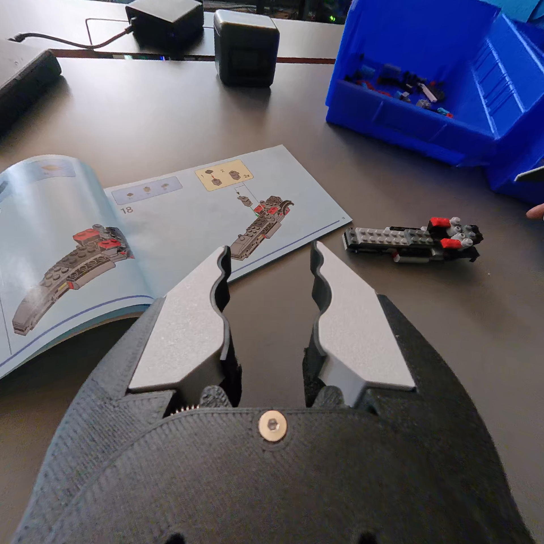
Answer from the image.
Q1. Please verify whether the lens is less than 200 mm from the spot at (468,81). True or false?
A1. False.

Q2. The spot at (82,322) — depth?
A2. Roughly 115 mm.

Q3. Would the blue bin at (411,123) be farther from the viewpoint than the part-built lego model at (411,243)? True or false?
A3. True.

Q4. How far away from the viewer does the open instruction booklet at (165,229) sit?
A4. Roughly 187 mm.

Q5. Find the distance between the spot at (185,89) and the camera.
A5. Roughly 287 mm.

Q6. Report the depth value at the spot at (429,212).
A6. Roughly 259 mm.

